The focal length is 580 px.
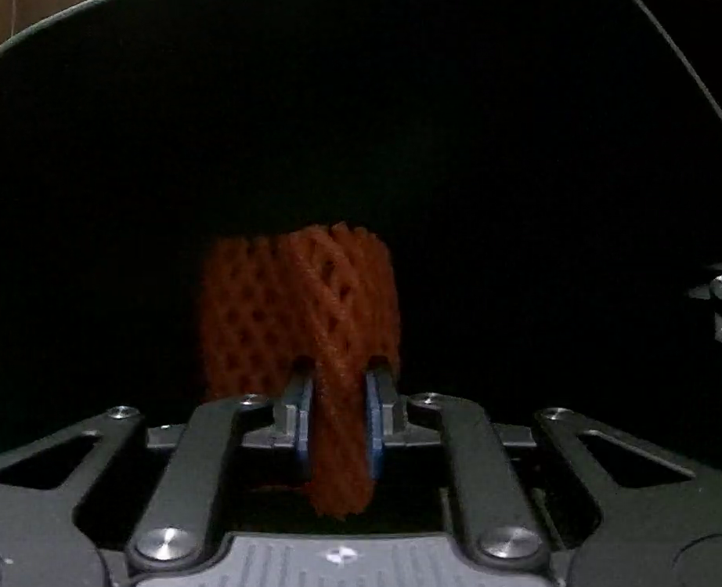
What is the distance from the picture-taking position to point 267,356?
0.492 feet

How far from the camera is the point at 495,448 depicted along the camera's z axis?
88 millimetres

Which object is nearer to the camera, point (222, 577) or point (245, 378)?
point (222, 577)

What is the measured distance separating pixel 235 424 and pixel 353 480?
0.172 feet

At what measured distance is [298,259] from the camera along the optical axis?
13.9 centimetres

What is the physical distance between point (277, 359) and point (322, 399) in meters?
0.019

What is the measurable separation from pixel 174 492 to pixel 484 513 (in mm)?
40

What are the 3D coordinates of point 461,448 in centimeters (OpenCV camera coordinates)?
(1.5, 2.4, 8.9)

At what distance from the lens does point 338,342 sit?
13.6 centimetres

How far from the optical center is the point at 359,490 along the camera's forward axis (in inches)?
5.54

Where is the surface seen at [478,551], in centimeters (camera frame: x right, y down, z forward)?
(1.3, 3.0, 6.4)

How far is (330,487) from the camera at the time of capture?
0.460 feet

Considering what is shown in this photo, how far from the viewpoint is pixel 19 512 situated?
0.208 feet

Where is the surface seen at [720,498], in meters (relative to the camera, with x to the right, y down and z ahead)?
(0.048, 0.029, 0.067)

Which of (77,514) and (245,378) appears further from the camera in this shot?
(245,378)

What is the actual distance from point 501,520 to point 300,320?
0.084m

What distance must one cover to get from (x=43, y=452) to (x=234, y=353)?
0.242ft

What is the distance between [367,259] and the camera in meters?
0.142

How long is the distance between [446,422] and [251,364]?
67 millimetres

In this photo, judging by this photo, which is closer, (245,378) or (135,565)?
(135,565)

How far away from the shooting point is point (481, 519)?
69mm
